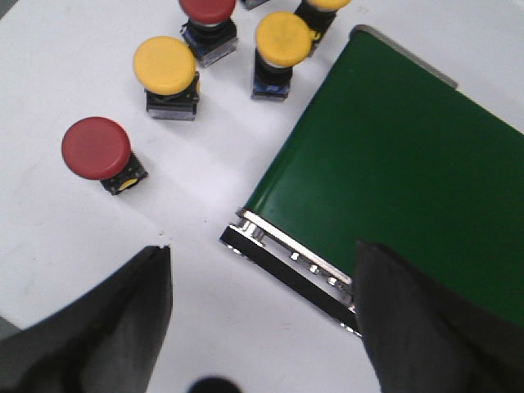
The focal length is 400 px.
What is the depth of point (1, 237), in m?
0.292
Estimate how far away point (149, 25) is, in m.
0.333
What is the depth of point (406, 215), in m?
0.260
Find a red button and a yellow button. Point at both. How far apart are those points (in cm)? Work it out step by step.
Red button: pixel (95, 143), depth ≈ 23.8 cm
Yellow button: pixel (164, 63), depth ≈ 25.1 cm
Difference across the image ≈ 6.3 cm
Depth difference = 25.1 - 23.8 = 1.3 cm
Total distance = sqrt(difference across the image^2 + depth difference^2) = sqrt(6.3^2 + 1.3^2) = 6.4 cm
